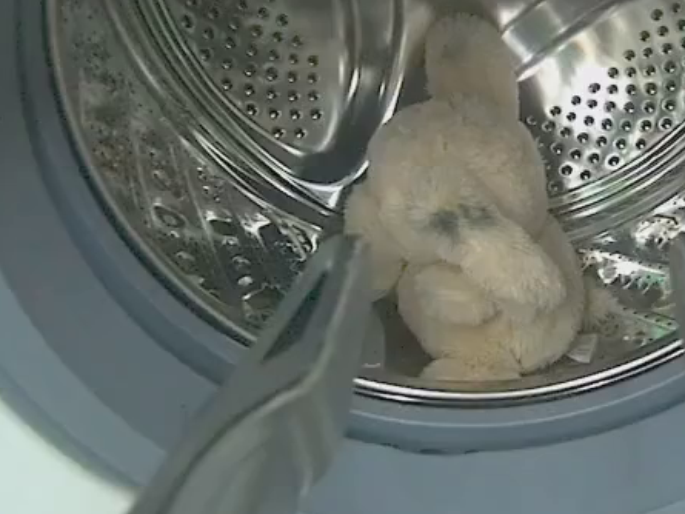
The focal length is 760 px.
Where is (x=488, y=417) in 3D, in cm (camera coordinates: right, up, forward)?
(6.5, -7.4, 34.5)

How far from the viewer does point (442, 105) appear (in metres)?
0.454

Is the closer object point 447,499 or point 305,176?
point 447,499

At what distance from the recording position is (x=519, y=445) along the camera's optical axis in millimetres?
328

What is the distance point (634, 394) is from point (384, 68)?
1.092 feet

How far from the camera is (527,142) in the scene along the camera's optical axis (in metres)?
0.446

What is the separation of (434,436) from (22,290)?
0.176 metres

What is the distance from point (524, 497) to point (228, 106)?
41.4cm

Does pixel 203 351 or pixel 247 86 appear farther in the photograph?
pixel 247 86

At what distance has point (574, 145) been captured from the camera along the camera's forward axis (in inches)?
23.52

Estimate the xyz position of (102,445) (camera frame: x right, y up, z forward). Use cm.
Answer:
(-7.8, -6.2, 27.9)

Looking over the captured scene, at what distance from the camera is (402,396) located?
1.170 ft

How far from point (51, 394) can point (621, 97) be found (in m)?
0.468

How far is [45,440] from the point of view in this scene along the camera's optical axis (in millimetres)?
282

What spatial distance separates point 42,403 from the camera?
26.9 cm

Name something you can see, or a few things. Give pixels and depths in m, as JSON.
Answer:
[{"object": "plush laundry", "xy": [470, 246], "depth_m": 0.380}]

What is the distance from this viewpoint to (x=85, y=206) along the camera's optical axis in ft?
0.993

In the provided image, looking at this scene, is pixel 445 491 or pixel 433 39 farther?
pixel 433 39
